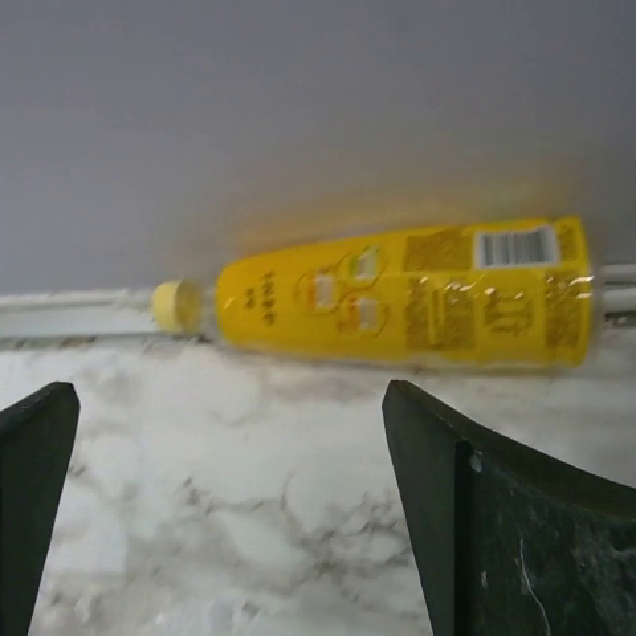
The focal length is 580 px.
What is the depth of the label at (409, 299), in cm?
25.7
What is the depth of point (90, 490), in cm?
32.0
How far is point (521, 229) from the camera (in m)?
0.242
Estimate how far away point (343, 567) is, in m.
0.272
